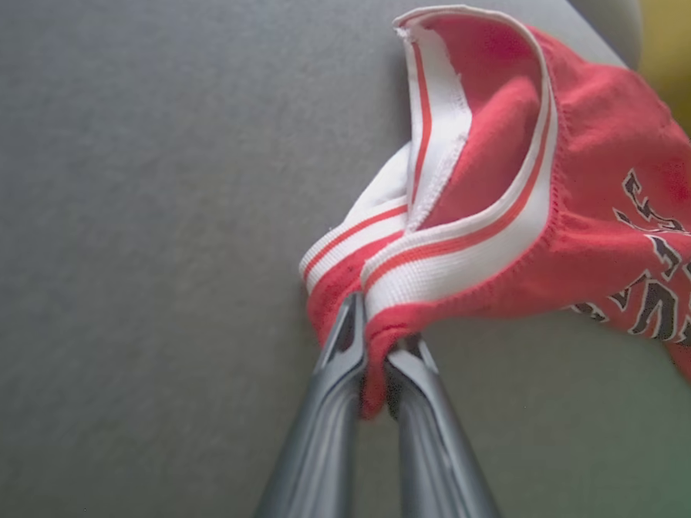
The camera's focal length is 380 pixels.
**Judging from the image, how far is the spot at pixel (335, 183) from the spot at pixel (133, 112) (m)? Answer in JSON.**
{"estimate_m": 0.073}

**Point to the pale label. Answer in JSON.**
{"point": null}

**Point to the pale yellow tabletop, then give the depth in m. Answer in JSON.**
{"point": null, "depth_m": null}

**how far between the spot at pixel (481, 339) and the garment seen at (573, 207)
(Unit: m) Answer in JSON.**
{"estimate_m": 0.072}

